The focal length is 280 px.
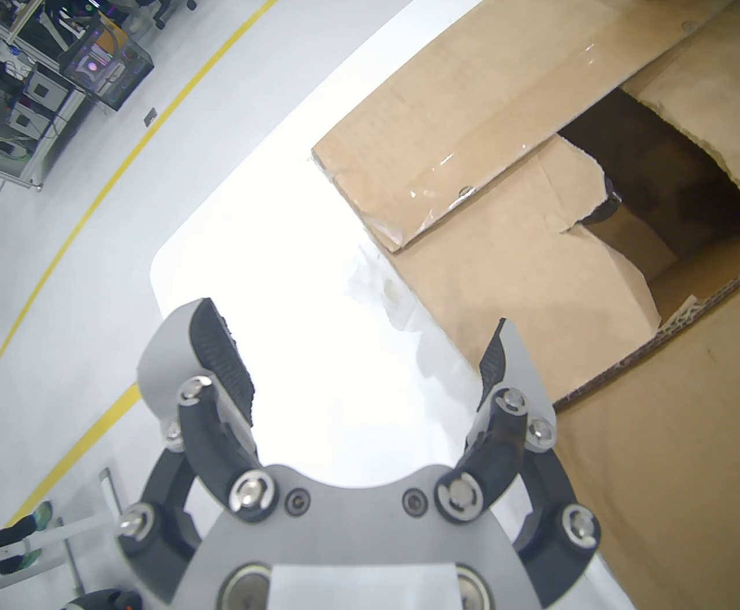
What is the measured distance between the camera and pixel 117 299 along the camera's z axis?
1.54 metres

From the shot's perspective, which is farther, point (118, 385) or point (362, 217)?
point (118, 385)

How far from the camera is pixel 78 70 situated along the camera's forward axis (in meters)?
1.69

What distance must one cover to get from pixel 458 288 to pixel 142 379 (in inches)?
5.91

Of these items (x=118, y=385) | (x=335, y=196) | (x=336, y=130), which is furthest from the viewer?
(x=118, y=385)

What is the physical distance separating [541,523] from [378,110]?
0.789ft

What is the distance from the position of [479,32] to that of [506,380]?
0.24 metres

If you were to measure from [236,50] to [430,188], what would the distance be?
7.119 feet

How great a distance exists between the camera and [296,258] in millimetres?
400

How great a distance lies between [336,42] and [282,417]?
1.71 metres

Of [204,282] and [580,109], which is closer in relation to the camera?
[580,109]

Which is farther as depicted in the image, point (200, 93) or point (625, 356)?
point (200, 93)

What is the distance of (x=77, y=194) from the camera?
6.460ft

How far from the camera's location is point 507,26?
17.1cm

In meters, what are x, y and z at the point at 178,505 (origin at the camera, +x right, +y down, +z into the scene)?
(-0.049, 0.053, 0.070)

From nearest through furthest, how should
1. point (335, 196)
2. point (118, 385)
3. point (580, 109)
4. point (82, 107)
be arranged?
1. point (580, 109)
2. point (335, 196)
3. point (118, 385)
4. point (82, 107)

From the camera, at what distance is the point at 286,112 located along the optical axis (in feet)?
4.28

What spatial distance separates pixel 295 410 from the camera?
36.5cm

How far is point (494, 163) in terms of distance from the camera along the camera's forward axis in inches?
6.38

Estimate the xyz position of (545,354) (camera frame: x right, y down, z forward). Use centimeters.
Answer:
(9.4, 2.3, 13.7)

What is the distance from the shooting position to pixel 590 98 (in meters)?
0.15

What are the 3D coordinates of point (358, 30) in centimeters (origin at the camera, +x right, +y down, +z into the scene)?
(-1.1, -133.0, 124.5)

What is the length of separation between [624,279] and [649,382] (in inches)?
1.96
